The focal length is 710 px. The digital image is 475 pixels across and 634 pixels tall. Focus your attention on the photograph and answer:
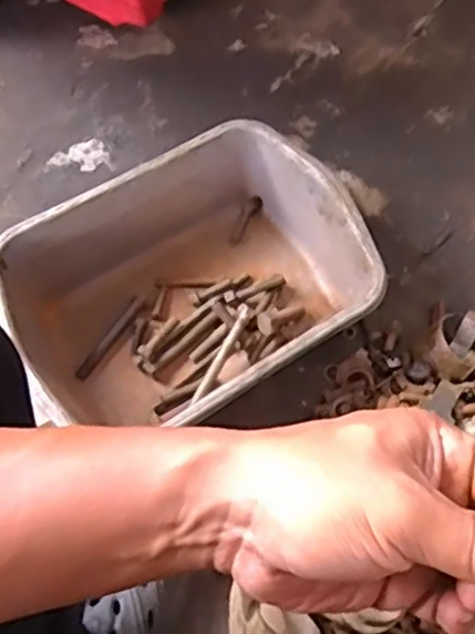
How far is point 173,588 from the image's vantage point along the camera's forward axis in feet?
2.15

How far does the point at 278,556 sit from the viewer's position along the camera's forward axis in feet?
0.82

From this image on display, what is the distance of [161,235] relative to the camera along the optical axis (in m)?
0.80

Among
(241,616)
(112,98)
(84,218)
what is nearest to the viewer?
(241,616)

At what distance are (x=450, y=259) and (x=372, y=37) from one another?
0.34 m

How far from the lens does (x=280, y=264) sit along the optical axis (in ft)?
2.59

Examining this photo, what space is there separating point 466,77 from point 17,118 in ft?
1.88

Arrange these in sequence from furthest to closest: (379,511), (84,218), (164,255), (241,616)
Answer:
(164,255)
(84,218)
(241,616)
(379,511)

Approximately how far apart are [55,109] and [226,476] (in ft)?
2.42

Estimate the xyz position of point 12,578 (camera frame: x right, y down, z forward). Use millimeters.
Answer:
(-75, 88, 260)

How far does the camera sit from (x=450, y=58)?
0.89 meters

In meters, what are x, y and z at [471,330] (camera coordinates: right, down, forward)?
(0.244, 0.014, 0.717)

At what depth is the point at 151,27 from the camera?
0.93m

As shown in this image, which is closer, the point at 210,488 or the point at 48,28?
the point at 210,488

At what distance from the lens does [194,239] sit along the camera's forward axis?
32.02 inches

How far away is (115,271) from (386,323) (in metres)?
0.30

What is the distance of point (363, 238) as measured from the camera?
68.0 centimetres

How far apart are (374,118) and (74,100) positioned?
378mm

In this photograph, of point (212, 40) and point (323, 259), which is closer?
point (323, 259)

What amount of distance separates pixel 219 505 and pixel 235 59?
0.78 m

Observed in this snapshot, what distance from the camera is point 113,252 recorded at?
0.77 metres

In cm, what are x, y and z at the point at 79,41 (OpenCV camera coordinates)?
(-20.6, -36.2, 92.5)
